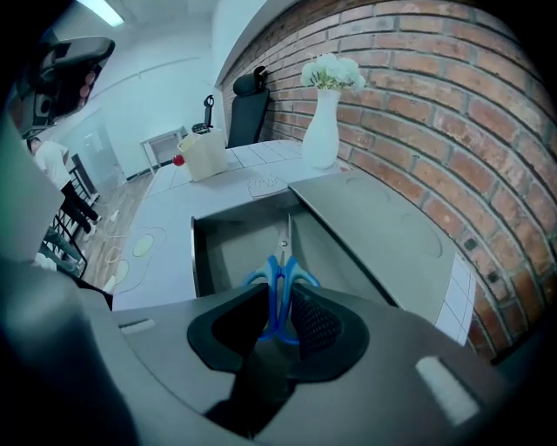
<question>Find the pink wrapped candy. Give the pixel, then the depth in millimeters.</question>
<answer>no pink wrapped candy visible</answer>
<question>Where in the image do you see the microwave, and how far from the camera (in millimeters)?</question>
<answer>not in this picture</answer>
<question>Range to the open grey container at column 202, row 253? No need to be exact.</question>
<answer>approx. 152 millimeters</answer>
